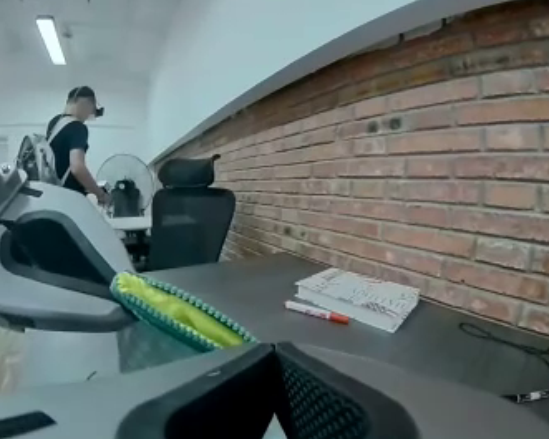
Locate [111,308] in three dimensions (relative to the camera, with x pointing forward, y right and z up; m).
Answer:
(0.111, -0.082, -0.045)

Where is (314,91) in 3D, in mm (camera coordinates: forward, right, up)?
(845, 143, 465)

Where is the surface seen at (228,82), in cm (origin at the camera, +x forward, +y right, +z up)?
(113.7, -23.2, 68.0)

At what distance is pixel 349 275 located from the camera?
64.2 cm

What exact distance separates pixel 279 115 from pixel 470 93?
2.457 ft

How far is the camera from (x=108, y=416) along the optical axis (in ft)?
0.149

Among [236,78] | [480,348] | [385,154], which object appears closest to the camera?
[480,348]

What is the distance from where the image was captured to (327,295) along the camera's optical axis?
53.3 centimetres

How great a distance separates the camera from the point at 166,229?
1.151m

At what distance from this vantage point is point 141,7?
220.7 centimetres

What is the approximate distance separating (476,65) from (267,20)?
0.770 m

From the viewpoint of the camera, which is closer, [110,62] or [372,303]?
[372,303]

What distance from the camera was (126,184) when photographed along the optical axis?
313.1 cm

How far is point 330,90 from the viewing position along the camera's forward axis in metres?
0.779

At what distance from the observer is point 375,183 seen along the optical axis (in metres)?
0.669

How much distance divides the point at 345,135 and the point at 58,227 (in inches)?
30.07

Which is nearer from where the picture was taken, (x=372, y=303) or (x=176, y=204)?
(x=372, y=303)

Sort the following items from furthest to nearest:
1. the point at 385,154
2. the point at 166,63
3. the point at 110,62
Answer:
the point at 110,62 → the point at 166,63 → the point at 385,154

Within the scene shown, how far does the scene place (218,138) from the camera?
5.340ft

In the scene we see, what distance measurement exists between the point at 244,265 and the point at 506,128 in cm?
81.1

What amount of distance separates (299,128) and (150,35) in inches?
133.11

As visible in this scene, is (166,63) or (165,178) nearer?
(165,178)

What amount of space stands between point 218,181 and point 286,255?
2.977 feet
